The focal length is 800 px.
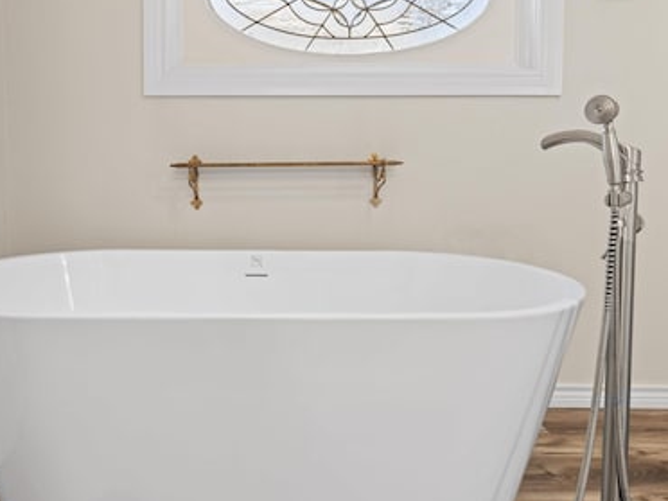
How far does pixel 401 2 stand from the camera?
2805mm

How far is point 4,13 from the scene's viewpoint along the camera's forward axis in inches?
105

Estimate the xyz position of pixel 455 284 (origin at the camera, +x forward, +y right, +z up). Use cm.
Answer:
(250, 37, -11)

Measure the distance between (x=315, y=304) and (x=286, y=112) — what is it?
0.68 meters

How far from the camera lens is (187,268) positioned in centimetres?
252

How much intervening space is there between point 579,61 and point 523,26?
0.22 metres

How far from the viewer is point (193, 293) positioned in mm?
2533

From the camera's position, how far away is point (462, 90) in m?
2.76

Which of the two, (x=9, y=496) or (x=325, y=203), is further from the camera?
(x=325, y=203)

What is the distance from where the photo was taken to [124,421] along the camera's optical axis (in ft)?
5.00

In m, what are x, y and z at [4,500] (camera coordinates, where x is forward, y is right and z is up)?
(1.65, -0.71, -0.54)

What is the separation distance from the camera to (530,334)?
61.5 inches

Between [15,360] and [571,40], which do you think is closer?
[15,360]

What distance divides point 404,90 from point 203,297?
0.97m

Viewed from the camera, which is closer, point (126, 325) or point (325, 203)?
point (126, 325)

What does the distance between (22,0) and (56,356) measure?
166 cm

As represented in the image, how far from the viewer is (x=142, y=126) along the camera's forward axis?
271cm

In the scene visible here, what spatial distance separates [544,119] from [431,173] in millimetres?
417

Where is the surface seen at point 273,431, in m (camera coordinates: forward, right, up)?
(1.55, -0.12, -0.36)

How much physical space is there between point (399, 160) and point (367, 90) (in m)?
0.26

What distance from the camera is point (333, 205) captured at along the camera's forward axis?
278 cm
